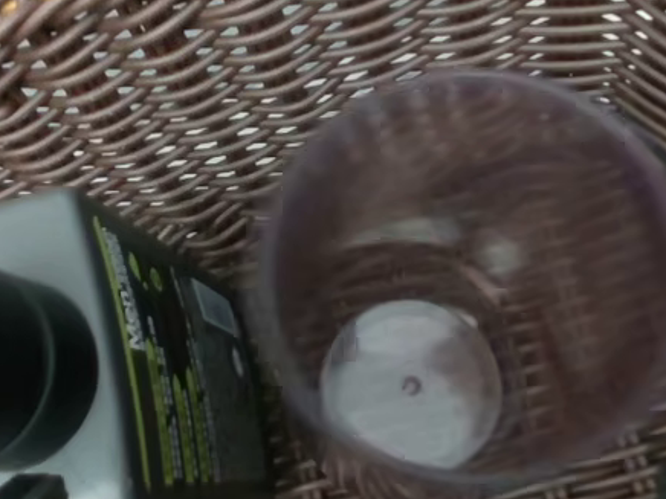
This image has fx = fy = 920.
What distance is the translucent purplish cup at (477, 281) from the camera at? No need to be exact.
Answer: 25 centimeters
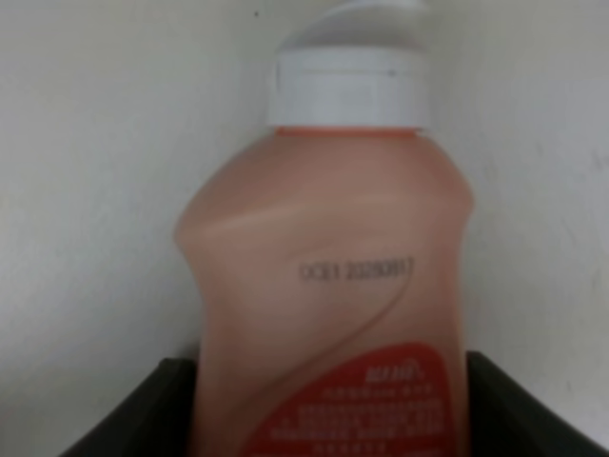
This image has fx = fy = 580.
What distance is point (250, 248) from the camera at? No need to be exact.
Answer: 9 centimeters
